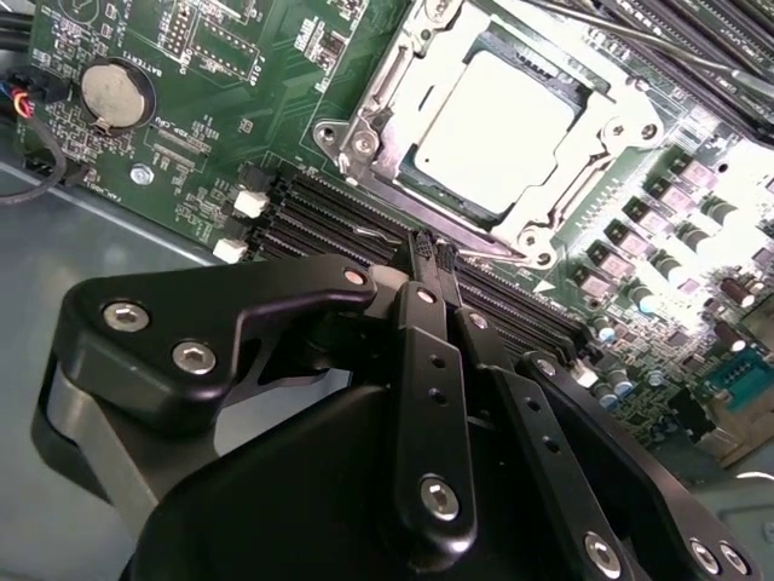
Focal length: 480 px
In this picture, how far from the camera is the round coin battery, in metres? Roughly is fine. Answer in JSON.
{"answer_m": 0.15}
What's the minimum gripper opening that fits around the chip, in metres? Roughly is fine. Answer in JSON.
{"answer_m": 0.04}
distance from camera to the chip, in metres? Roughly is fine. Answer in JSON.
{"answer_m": 0.15}
